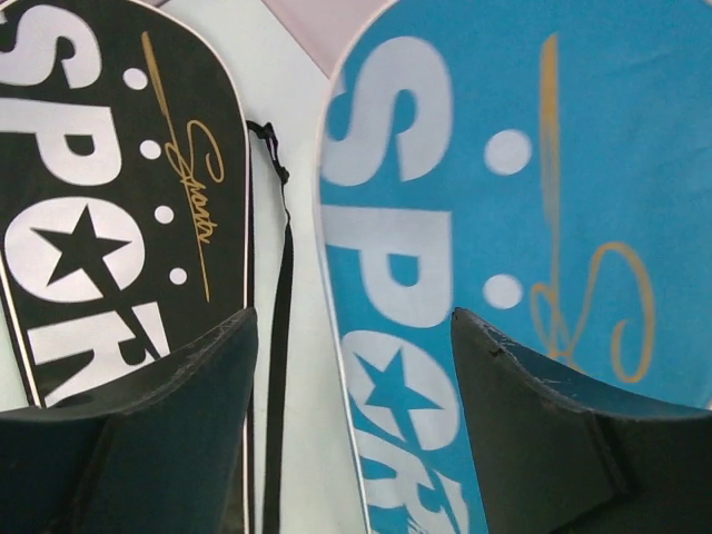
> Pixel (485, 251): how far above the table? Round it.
About 31cm
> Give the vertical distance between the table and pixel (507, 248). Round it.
About 32cm
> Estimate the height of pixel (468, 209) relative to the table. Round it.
About 31cm
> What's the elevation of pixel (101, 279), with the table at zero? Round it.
About 0cm
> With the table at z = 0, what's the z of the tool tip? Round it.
About 32cm
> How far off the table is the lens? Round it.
About 43cm
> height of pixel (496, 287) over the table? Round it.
About 31cm
